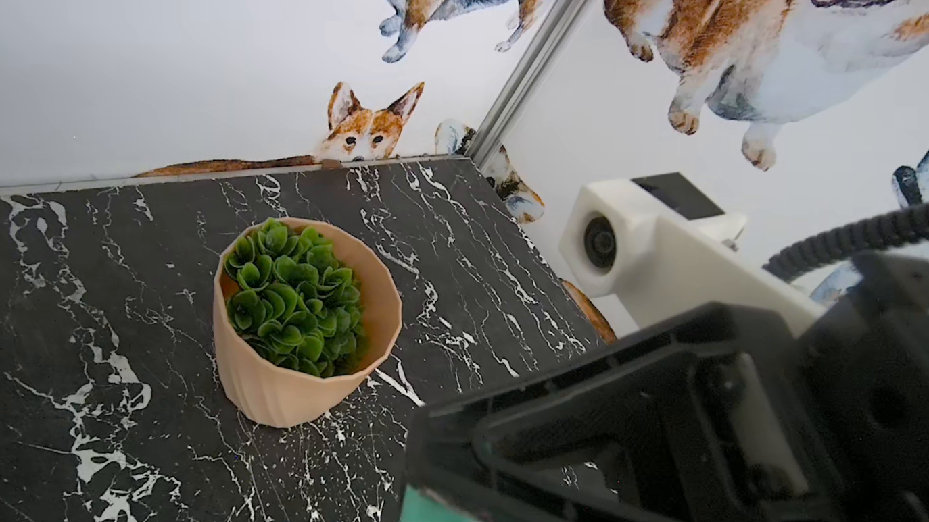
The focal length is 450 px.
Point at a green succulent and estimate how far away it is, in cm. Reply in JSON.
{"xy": [293, 310], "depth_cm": 31.8}
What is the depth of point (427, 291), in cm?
57.0
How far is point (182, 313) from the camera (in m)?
0.407
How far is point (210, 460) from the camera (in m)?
0.357
